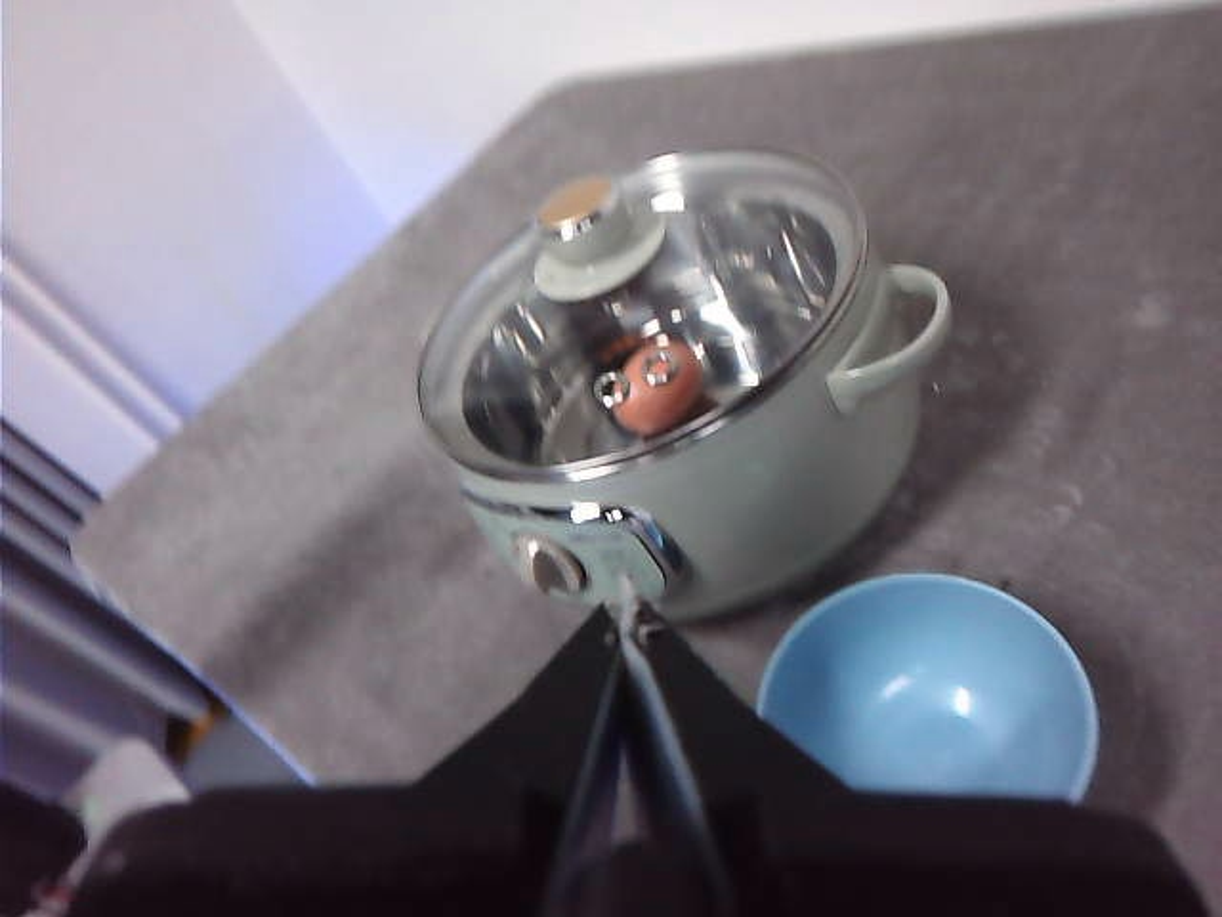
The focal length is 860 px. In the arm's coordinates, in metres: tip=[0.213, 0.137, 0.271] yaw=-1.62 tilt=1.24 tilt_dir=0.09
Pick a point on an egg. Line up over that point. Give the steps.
Egg: pixel (653, 388)
Where the gripper would land: below the picture
Gap right in the picture: about -0.047 m
Gap up in the picture: about 0.288 m
Picture right, in the arm's axes = (cos(yaw), sin(yaw)) = (cos(-1.62), sin(-1.62)) = (-0.049, -0.999)
Picture up, in the arm's axes = (-sin(yaw), cos(yaw)) = (0.999, -0.049)
Move = gap right * picture right + gap up * picture up = -0.047 * (-0.049, -0.999) + 0.288 * (0.999, -0.049) = (0.290, 0.033) m
Goal = tip + move = (0.213, 0.137) + (0.290, 0.033) = (0.503, 0.170) m
Distance to move = sqrt(0.290^2 + 0.033^2) = 0.292 m
Lined up before the move (within 0.02 m)? 0.292 >= 0.02, so no
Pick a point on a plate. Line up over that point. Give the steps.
Plate: pixel (930, 690)
Where the gripper would land: below the picture
Gap right in the picture: about 0.049 m
Gap up in the picture: about 0.123 m
Picture right, in the arm's axes = (cos(yaw), sin(yaw)) = (cos(-1.62), sin(-1.62)) = (-0.049, -0.999)
Picture up, in the arm's axes = (-sin(yaw), cos(yaw)) = (0.999, -0.049)
Move = gap right * picture right + gap up * picture up = 0.049 * (-0.049, -0.999) + 0.123 * (0.999, -0.049) = (0.120, -0.055) m
Goal = tip + move = (0.213, 0.137) + (0.120, -0.055) = (0.333, 0.082) m
Distance to move = sqrt(0.120^2 + (-0.055)^2) = 0.132 m
Lined up before the move (within 0.02 m)? 0.132 >= 0.02, so no
